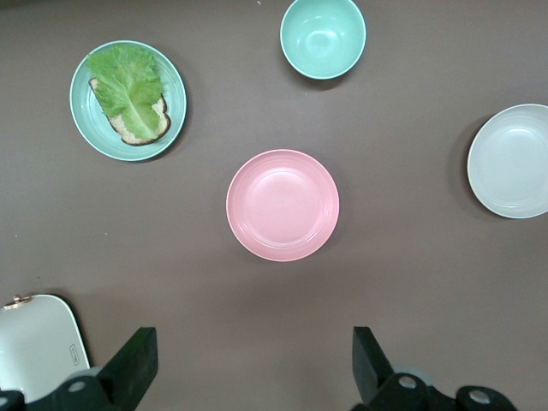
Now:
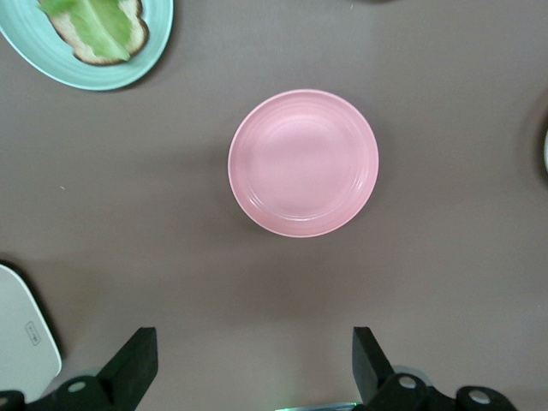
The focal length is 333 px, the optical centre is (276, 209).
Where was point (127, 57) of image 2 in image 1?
[156, 137]
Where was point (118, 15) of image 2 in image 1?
[151, 113]
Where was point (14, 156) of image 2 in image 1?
[75, 211]
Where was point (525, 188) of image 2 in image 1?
[463, 212]
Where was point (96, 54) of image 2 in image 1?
[136, 137]
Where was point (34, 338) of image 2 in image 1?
[75, 359]
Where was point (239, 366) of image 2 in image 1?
[244, 388]
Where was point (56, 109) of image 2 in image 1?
[107, 176]
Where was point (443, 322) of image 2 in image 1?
[421, 336]
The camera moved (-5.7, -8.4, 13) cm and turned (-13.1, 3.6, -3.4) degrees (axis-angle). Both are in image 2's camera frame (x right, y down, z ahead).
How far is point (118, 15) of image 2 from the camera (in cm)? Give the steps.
Same point in image 1: (151, 113)
Lens distortion: small
Without the rotation = (151, 113) rotated by (13.1, -3.6, 3.4) degrees = (121, 10)
Parallax in y = 10 - 15 = -5 px, too small to triangulate
Estimated depth: about 36.5 cm
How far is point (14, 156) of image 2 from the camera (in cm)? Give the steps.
Same point in image 1: (75, 211)
Lens distortion: small
Without the rotation = (75, 211) rotated by (13.1, -3.6, 3.4) degrees = (41, 118)
Parallax in y = 118 - 156 = -38 px
Pixels from centre = 118 - 209 = -91 px
Depth = (focal length * move down - pixels from centre * move ahead) / parallax = (333 * (-8.4) - (-91) * 13) / (-38) = (-2797.2 - (-1183)) / (-38) = -1614.2 / (-38) = 42.5 cm
